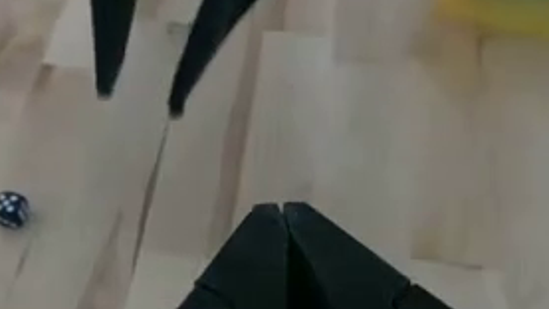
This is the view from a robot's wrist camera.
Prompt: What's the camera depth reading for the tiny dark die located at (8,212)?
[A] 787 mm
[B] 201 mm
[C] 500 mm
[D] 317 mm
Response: D

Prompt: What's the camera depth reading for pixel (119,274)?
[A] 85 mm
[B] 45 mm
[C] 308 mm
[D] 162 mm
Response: C

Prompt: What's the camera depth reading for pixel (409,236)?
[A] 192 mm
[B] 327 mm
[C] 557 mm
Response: B

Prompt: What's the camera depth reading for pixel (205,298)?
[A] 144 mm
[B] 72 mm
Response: B

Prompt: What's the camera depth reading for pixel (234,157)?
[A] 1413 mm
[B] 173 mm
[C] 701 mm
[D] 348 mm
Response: D

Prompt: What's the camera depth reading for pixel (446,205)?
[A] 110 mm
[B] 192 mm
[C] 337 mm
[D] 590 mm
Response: C

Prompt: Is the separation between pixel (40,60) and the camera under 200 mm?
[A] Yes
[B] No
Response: B

